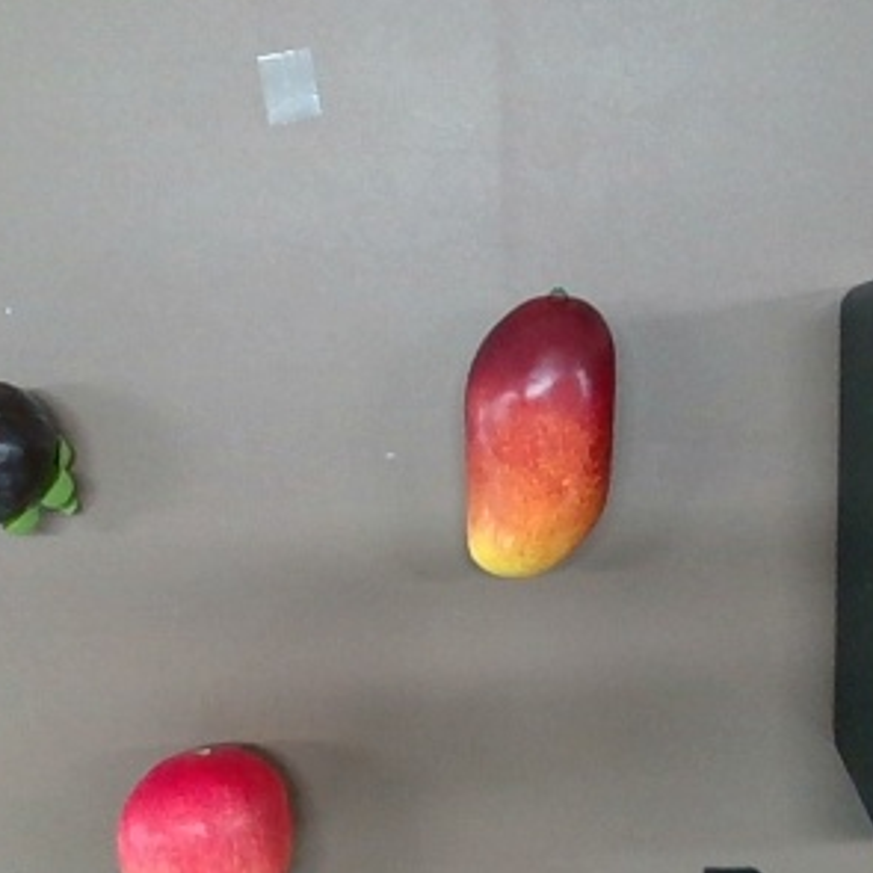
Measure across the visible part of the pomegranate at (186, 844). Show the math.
Physical size: about 7.5 cm
Edges: (116, 844), (291, 844)
Size in the image = 291 - 116 = 175 px
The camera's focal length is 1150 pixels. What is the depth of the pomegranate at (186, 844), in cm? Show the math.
Depth = focal length * physical size / size in the image = 1150 * 7.5 / 175 = 49.3 cm
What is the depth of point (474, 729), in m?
0.54
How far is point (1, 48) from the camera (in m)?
0.50
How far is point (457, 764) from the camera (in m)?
0.54
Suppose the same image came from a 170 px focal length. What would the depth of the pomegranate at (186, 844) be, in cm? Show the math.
Depth = focal length * physical size / size in the image = 170 * 7.5 / 175 = 7.3 cm
